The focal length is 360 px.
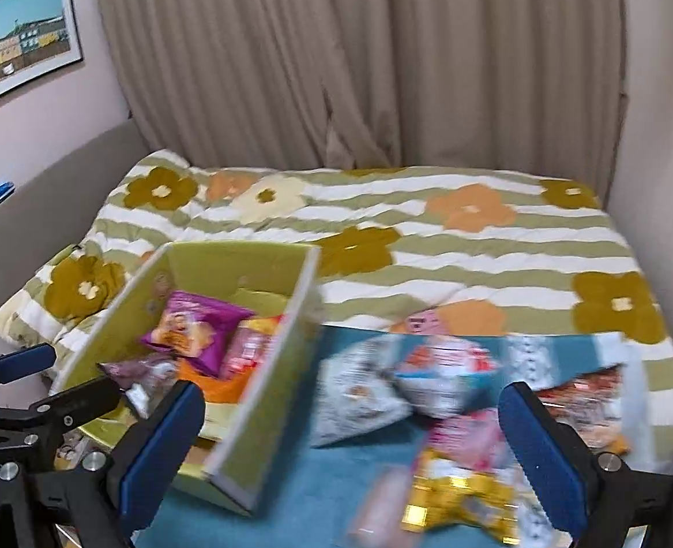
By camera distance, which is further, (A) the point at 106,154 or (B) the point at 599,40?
(A) the point at 106,154

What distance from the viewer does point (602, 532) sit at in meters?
0.040

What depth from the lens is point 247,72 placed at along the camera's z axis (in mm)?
1279

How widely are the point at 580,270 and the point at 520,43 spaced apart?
850 millimetres

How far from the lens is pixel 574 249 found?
802 mm

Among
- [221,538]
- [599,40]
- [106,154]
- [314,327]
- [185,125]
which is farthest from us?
[185,125]

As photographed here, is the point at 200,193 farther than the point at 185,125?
No

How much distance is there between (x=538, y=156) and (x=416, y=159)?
1.709 feet

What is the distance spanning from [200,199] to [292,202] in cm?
38.6

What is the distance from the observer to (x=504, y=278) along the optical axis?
2.567ft

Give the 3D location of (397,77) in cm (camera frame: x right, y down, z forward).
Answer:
(22.3, -73.7, 117.2)

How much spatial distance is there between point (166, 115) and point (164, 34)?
405 millimetres

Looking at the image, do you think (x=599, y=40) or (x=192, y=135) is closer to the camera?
(x=599, y=40)

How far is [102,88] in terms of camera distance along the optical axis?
1228 millimetres

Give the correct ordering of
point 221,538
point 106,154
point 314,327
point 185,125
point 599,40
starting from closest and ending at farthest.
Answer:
point 221,538, point 314,327, point 599,40, point 106,154, point 185,125

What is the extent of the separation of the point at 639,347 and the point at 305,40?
4.580 ft

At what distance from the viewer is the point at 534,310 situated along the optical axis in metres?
0.680

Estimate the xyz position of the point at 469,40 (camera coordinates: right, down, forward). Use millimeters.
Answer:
(456, -827, 984)

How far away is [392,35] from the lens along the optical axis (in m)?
1.068

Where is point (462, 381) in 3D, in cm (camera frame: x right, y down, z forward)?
(12.0, 10.3, 31.4)

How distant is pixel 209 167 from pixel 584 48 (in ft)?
5.585

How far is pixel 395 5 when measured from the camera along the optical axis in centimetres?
99.3

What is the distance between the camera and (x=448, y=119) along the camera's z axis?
1206 millimetres
